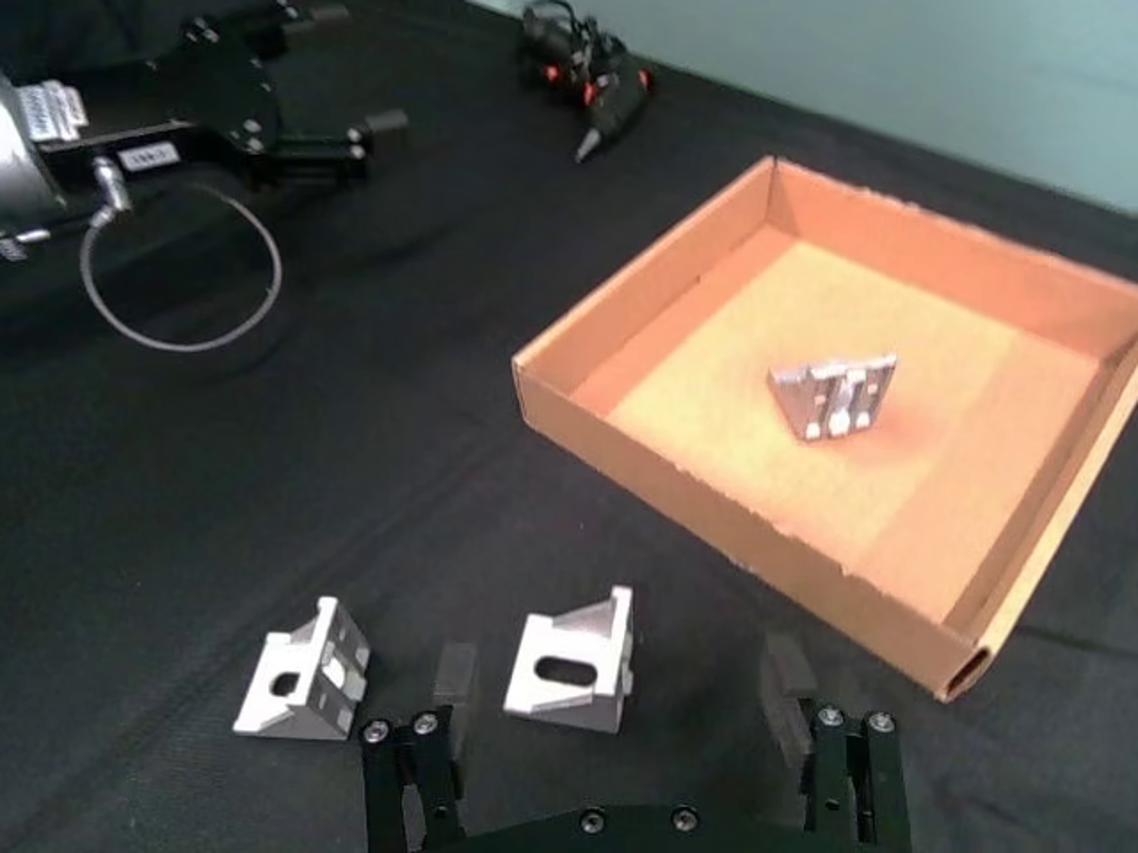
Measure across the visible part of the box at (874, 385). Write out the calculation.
Actual size ≈ 20.3 cm
Opposite edges: (658, 242), (1073, 517)
Size in the image = sqrt((1073 - 658)^2 + (517 - 242)^2) = 498 px
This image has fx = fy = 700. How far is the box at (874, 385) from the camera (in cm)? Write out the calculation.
Distance = focal length * actual size / size in the image = 700 * 20.3 / 498 = 28.5 cm
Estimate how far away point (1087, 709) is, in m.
0.229
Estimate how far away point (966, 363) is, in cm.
32.8
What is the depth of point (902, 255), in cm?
36.0
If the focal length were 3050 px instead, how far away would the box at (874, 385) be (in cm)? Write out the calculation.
Distance = focal length * actual size / size in the image = 3050 * 20.3 / 498 = 124.3 cm
